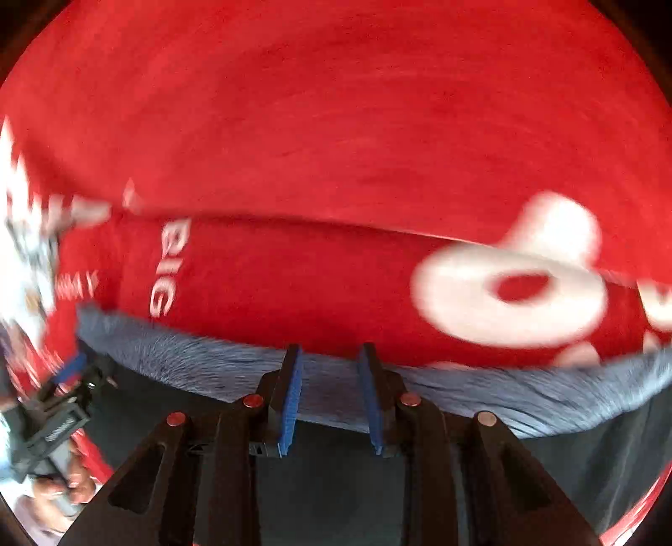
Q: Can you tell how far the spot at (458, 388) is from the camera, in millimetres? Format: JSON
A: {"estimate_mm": 115}
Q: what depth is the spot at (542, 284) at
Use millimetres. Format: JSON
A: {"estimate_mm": 114}
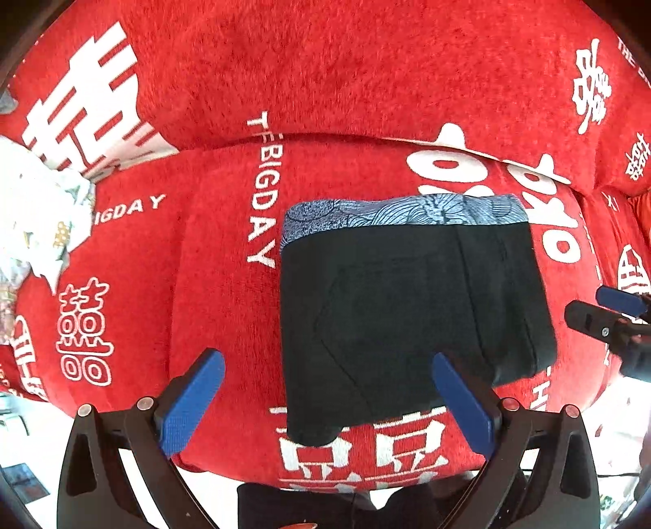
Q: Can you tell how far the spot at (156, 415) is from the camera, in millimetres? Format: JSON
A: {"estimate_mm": 63}
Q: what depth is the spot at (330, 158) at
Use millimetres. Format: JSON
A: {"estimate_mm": 328}
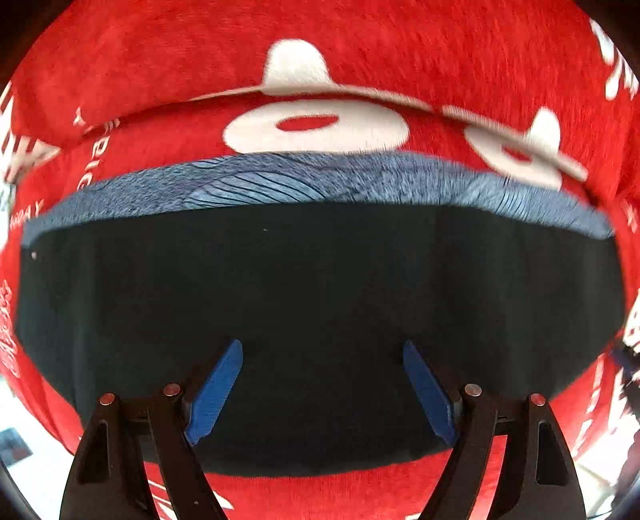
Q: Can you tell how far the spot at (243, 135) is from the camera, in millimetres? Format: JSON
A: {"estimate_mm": 142}
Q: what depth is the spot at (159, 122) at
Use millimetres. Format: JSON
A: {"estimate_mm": 147}
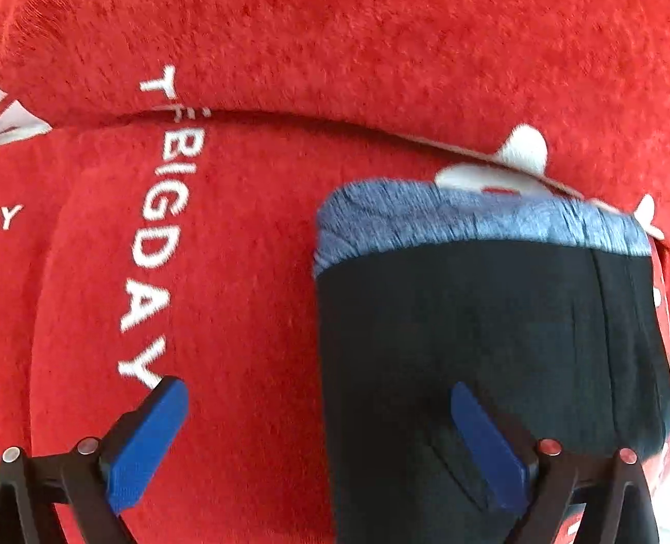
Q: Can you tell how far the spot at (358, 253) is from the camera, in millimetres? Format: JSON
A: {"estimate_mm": 151}
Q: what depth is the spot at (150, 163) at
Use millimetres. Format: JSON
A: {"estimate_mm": 227}
